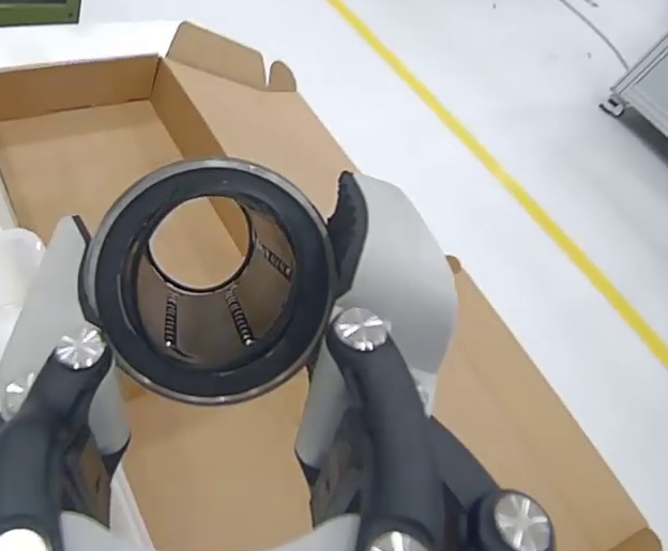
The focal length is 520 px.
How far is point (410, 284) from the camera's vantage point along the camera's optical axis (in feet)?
0.334

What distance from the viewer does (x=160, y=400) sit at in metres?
0.423

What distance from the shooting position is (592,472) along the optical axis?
1.932 ft

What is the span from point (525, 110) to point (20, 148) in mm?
2374

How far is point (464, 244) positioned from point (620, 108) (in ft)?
5.981

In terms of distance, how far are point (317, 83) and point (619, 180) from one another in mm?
1464

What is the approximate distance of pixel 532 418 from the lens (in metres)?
0.602

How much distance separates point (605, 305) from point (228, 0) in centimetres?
175.3

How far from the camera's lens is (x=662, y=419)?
1.674 meters

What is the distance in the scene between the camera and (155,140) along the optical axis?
56.3cm

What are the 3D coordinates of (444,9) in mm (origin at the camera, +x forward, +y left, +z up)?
(2749, -597, 1436)

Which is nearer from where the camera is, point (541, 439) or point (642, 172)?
point (541, 439)

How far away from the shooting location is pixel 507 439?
57.6 cm

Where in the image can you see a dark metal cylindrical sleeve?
(210, 277)

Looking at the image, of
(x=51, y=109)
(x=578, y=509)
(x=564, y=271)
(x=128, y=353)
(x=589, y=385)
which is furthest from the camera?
(x=564, y=271)

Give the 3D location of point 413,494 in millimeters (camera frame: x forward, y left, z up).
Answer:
(73, -10, -29)

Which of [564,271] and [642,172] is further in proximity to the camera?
[642,172]

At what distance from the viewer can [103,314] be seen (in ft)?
0.309
